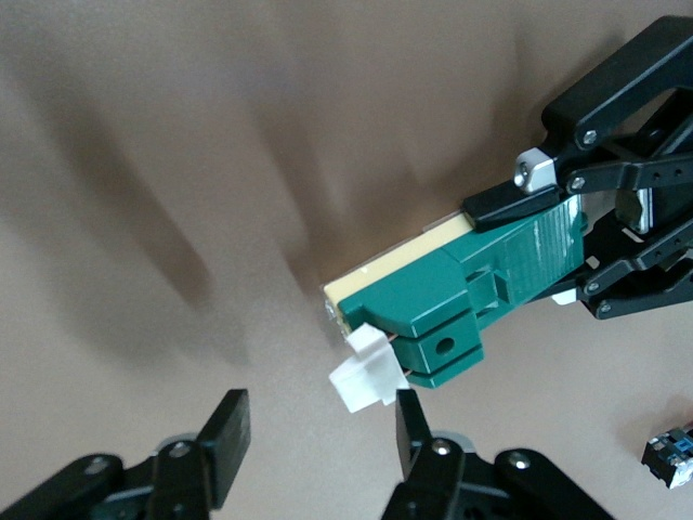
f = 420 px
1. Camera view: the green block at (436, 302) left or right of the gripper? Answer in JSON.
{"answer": "right"}
